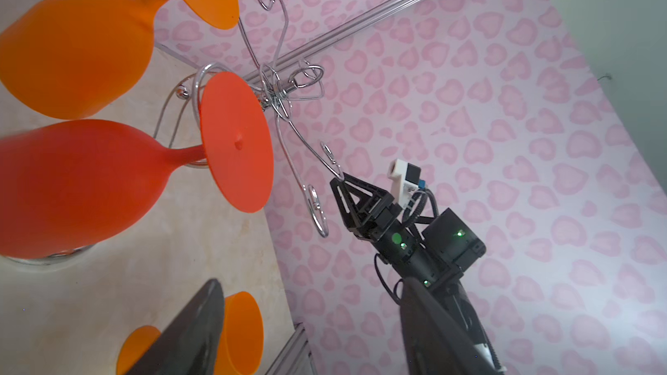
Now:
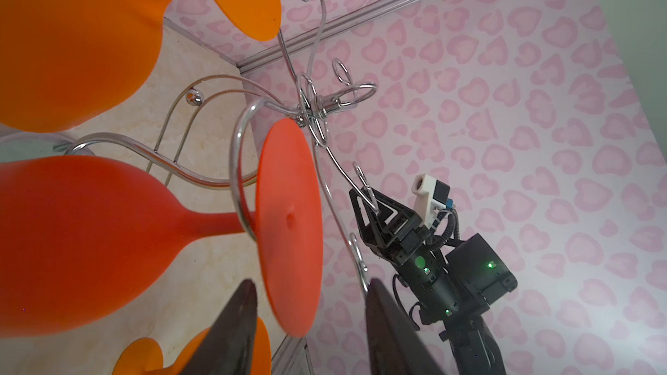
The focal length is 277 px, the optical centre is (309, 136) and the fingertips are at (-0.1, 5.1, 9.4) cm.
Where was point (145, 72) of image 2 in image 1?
[143, 63]
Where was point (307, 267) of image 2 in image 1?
[257, 177]
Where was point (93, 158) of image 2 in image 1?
[95, 120]
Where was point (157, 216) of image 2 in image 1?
[144, 153]
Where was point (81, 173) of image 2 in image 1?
[86, 129]
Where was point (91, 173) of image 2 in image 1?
[93, 128]
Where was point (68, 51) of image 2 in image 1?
[83, 49]
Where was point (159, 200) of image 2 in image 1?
[149, 142]
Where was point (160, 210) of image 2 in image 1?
[146, 149]
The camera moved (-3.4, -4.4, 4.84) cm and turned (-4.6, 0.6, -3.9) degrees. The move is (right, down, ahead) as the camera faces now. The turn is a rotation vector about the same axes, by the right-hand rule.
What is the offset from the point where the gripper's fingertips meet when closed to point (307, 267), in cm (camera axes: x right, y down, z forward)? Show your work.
In image 1: (257, 177)
Lens distortion: small
Without the rotation = (257, 177) rotated by (4.6, -0.6, 3.9) degrees = (253, 151)
Parallax in y = 151 - 267 = -116 px
Pixels from centre = 151 - 136 = 15 px
Depth = (focal length × move down - pixels from centre × move ahead) / parallax = (277 × (-4.4) - 15 × 4.84) / (-116) = (-1218.8 - 72.6) / (-116) = -1291.4 / (-116) = 11.1 cm
Right of the camera ≈ -0.1 cm
Down from the camera ≈ 4.9 cm
From the fingertips = (right, down, depth) - fingertips = (-0.1, 4.9, 11.1) - (-0.1, 5.1, 9.4) = (0.0, -0.2, 1.7) cm
Between the fingers? no
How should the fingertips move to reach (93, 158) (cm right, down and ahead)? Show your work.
In image 1: (95, 120)
Lens distortion: small
Without the rotation = (95, 120) rotated by (4.6, -0.6, 3.9) degrees = (91, 82)
Parallax in y = 82 - 158 = -76 px
Pixels from centre = 82 - 136 = -54 px
Depth = (focal length × move down - pixels from centre × move ahead) / parallax = (277 × (-4.4) - (-54) × 4.84) / (-76) = (-1218.8 - (-261.36)) / (-76) = -957.44 / (-76) = 12.6 cm
Right of the camera = (x - centre x) × depth / focal length = (93 - 309) × 12.6 / 277 = -9.8 cm
Down from the camera = (y - centre y) × depth / focal length = (158 - 136) × 12.6 / 277 = 1.0 cm
From the fingertips = (right, down, depth) - fingertips = (-9.8, 1.0, 12.6) - (-0.1, 5.1, 9.4) = (-9.7, -4.1, 3.2) cm
Between the fingers? no
